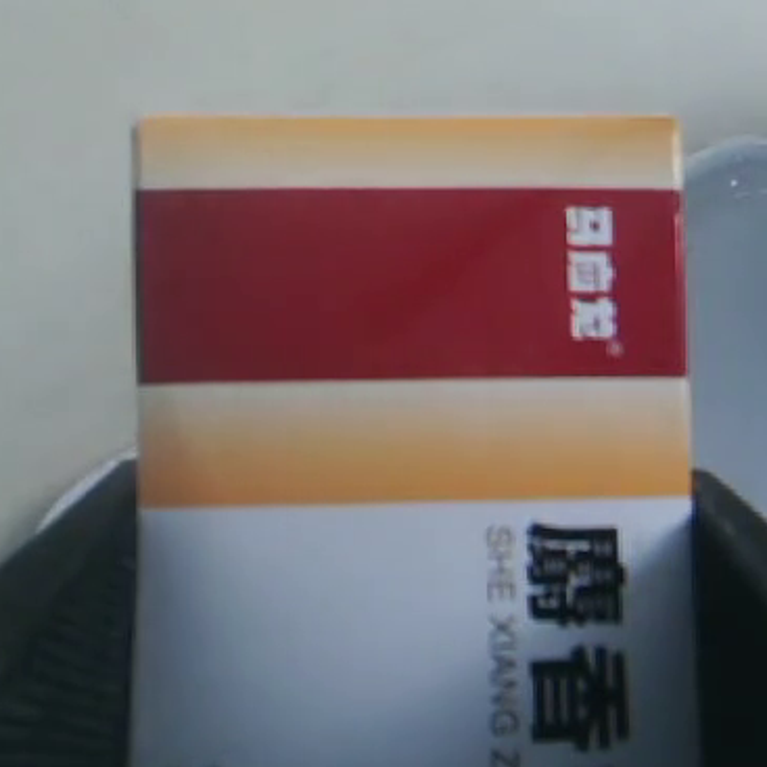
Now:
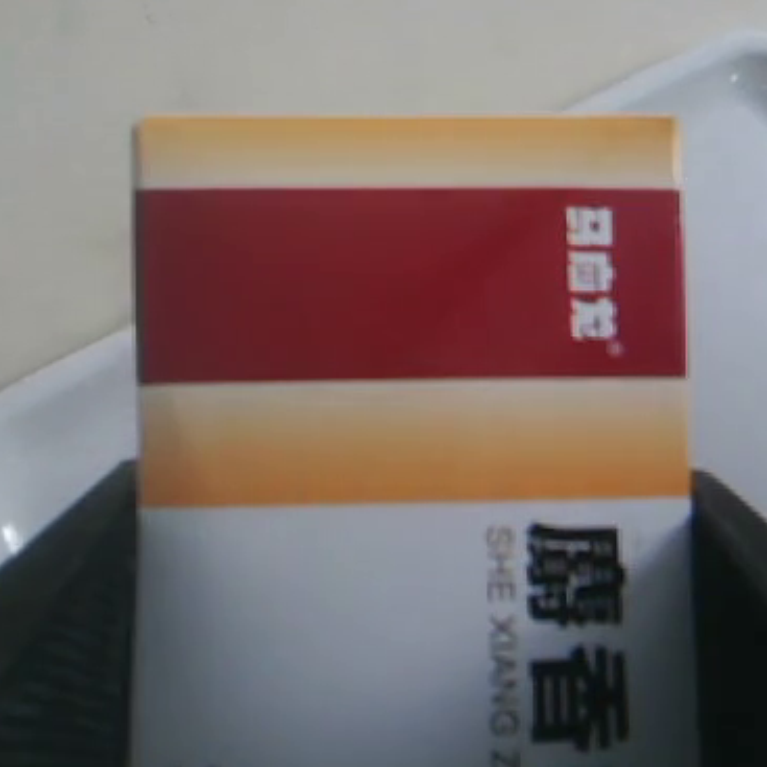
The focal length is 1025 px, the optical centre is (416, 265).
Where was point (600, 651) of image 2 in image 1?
moved
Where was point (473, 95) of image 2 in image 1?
hidden
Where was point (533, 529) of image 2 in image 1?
moved
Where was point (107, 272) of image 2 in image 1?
hidden
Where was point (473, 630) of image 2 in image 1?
moved
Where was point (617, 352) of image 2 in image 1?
moved
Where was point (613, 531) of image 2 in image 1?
moved
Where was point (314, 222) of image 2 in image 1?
moved
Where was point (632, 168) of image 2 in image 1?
moved
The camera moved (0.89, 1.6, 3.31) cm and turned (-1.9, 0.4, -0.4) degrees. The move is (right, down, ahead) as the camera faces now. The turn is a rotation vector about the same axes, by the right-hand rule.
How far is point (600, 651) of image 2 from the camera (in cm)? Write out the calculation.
Same point in image 1: it moved, so can't triangulate
Depth by eye ≈ 10.2 cm
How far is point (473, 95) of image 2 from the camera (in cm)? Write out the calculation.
Same point in image 1: hidden, so can't triangulate
Depth by eye ≈ 28.0 cm
